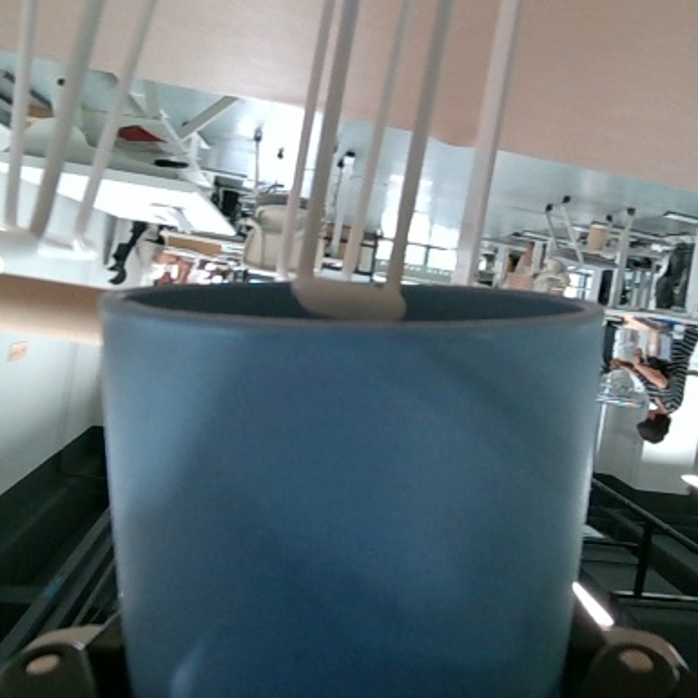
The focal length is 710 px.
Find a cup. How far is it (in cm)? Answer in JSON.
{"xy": [349, 497], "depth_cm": 8.8}
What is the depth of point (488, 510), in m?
0.094
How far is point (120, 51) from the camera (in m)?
0.507
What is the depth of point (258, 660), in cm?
9.2
